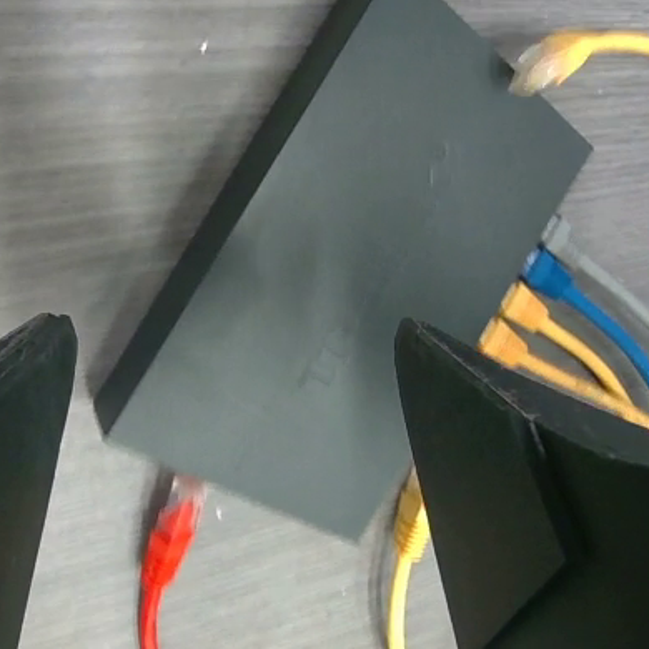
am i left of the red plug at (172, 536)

No

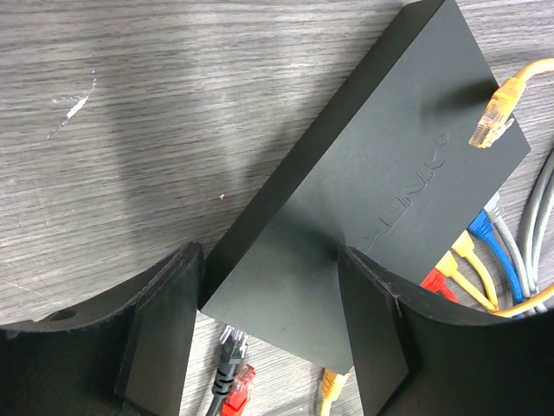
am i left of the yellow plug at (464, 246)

Yes

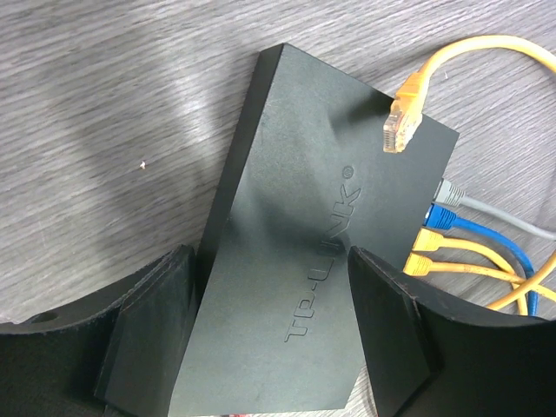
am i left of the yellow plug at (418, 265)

Yes

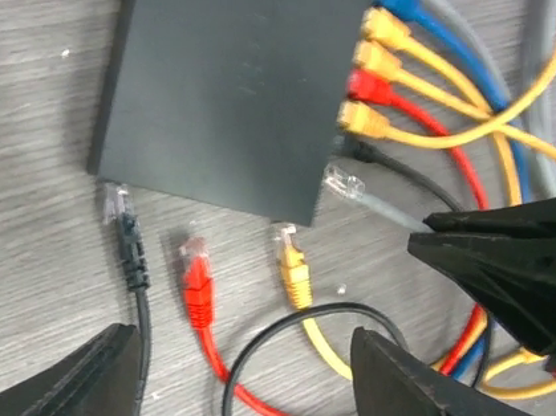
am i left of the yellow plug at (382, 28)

Yes

